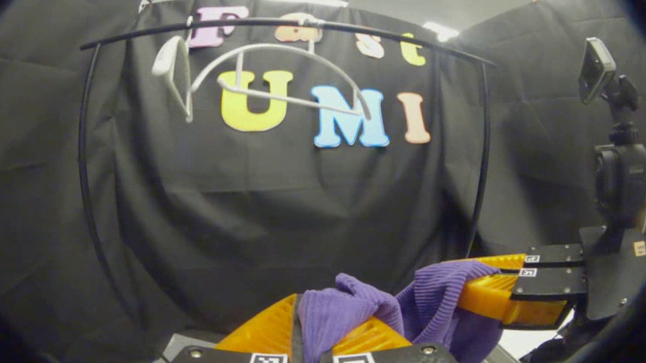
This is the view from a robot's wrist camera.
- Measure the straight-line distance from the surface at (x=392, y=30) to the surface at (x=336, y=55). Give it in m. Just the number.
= 0.501
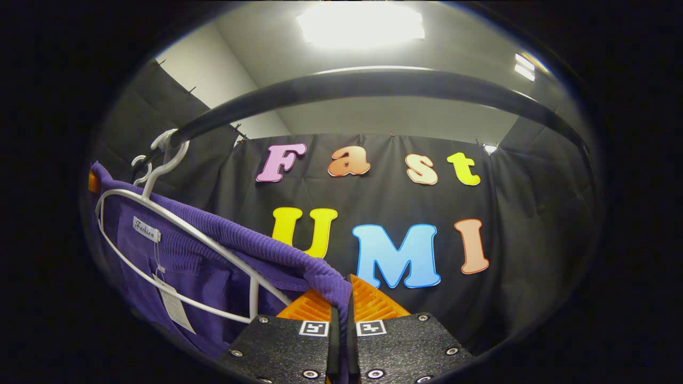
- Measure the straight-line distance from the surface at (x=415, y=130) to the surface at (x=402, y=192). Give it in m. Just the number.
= 2.001
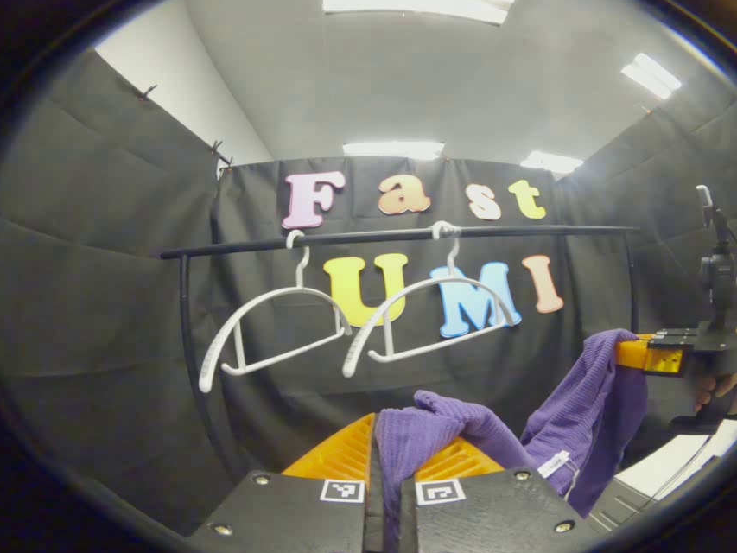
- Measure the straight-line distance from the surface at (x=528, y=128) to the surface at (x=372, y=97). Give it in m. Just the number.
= 1.695
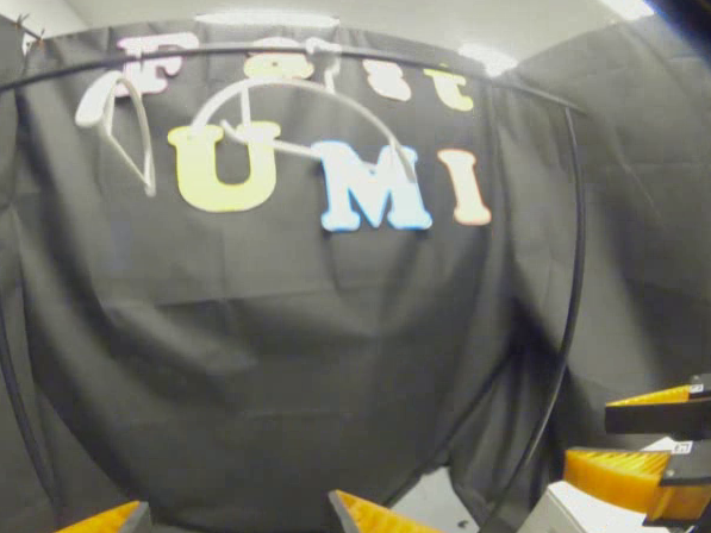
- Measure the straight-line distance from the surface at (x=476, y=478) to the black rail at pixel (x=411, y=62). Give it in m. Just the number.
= 1.580
